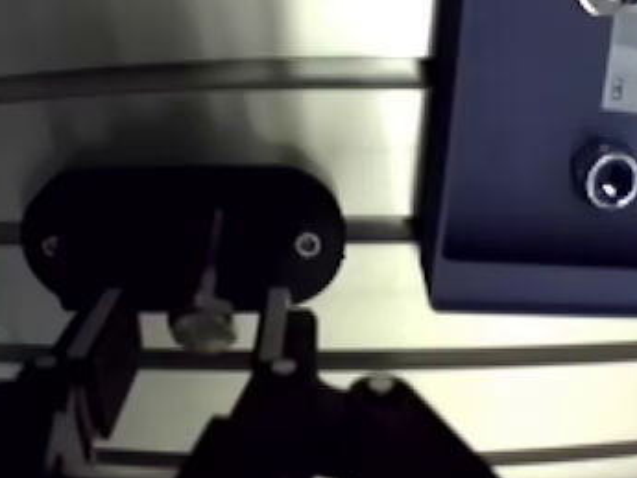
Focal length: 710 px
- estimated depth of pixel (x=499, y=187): 20.8 centimeters
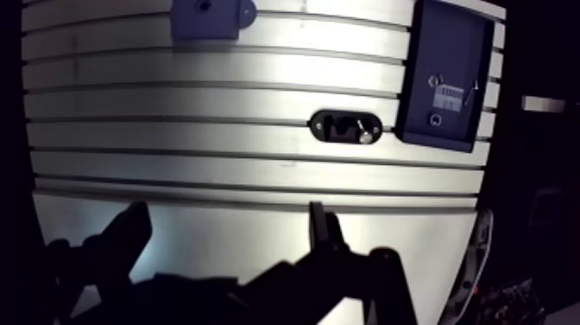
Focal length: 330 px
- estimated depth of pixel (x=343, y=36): 42.1 centimeters
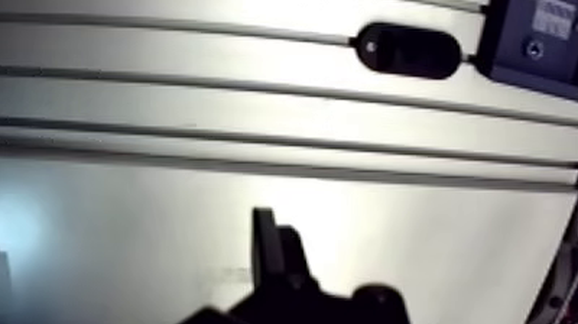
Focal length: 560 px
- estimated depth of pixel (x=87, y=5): 43.8 centimeters
